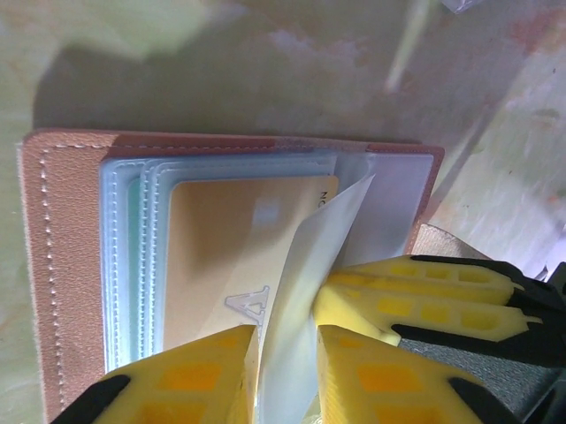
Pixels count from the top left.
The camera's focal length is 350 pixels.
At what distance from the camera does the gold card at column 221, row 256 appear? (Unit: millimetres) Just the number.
93

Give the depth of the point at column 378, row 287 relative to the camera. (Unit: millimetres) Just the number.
124

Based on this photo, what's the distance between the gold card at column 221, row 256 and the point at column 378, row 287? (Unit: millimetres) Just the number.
61

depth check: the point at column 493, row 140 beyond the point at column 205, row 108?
yes

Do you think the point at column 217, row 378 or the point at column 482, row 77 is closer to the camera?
point at column 217, row 378

